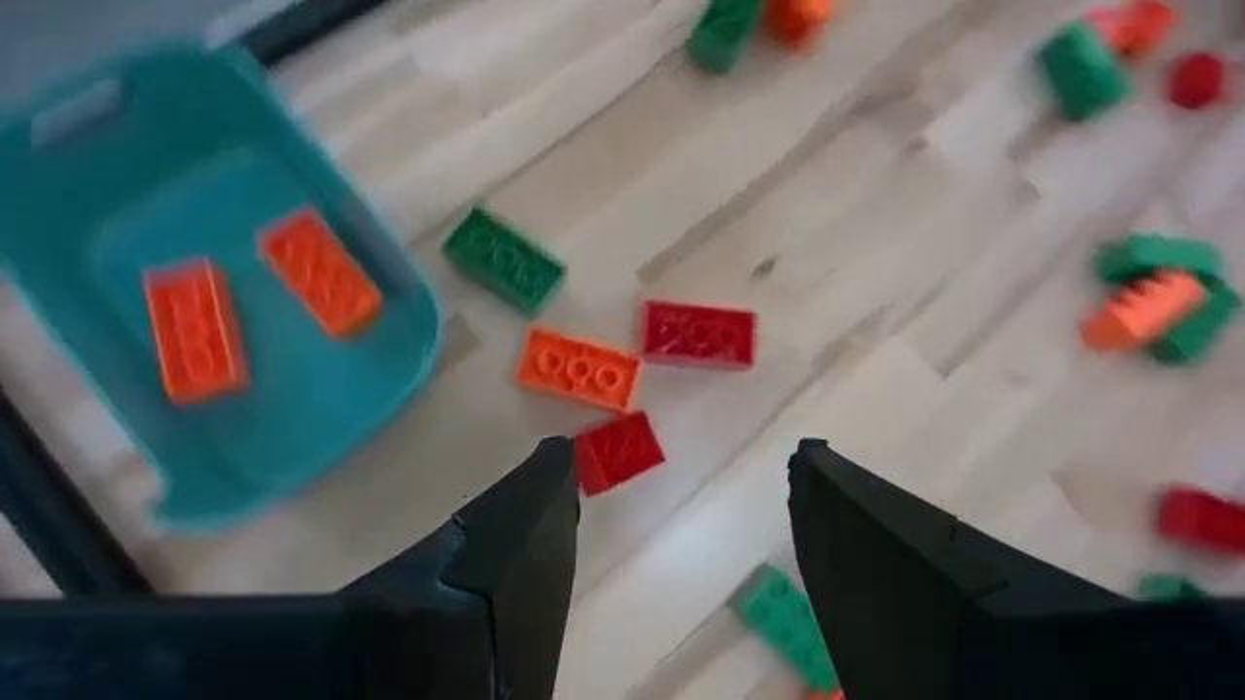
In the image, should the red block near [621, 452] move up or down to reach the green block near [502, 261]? up
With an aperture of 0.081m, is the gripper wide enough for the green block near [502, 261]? yes
